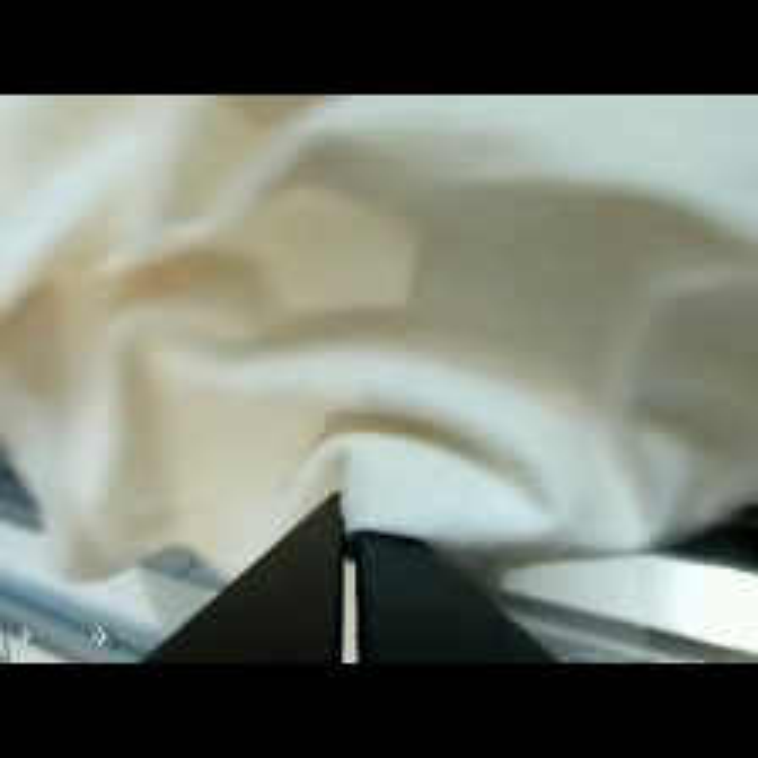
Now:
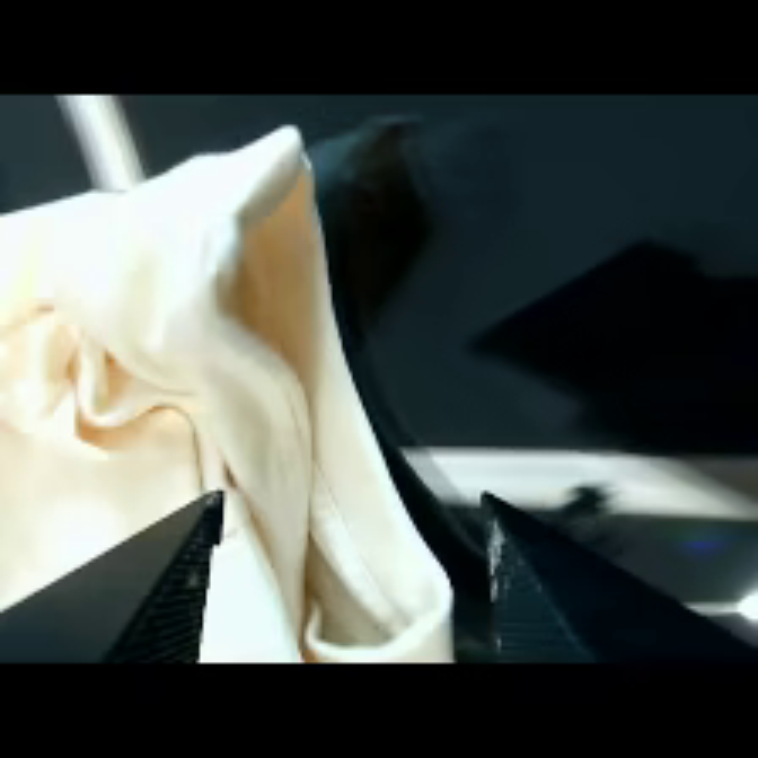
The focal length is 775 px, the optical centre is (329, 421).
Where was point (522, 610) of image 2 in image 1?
on the gripper
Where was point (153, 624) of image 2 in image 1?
on the gripper
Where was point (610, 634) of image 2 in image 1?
on the gripper
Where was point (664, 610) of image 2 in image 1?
on the gripper
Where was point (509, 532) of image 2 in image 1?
on the gripper
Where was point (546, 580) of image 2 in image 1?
on the gripper
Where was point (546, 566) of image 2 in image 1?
on the gripper
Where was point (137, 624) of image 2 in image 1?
on the gripper
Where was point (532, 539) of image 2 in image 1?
on the gripper
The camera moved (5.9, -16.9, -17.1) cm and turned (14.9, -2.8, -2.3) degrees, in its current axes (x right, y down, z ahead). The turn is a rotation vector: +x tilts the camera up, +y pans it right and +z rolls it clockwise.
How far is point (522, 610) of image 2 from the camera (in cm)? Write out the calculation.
Same point in image 1: it moves with the camera, so can't triangulate
Estimated depth ≈ 13.9 cm
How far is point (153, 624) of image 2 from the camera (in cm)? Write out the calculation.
Same point in image 1: it moves with the camera, so can't triangulate
Estimated depth ≈ 12.5 cm
